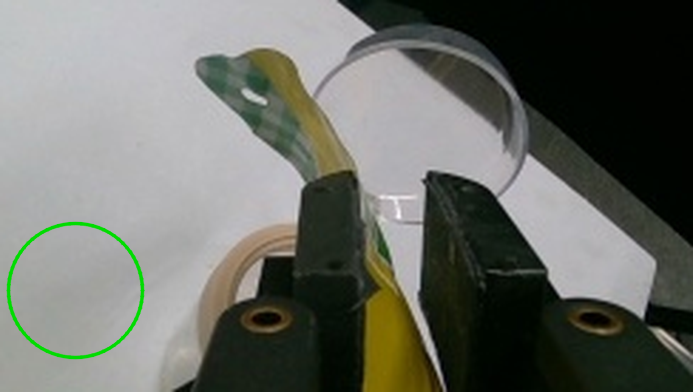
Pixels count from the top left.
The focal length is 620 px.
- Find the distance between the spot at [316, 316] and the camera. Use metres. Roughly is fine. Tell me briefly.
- Around 0.08 metres.
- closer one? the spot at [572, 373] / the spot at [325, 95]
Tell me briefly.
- The spot at [572, 373].
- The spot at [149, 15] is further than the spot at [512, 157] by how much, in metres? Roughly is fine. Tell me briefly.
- 0.17 metres behind.
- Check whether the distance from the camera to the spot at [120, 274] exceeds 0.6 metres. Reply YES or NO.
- NO
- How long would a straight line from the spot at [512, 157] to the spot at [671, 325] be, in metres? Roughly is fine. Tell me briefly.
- Best guess: 1.36 metres.
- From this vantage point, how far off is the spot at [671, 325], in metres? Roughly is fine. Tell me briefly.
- Looks like 1.37 metres.
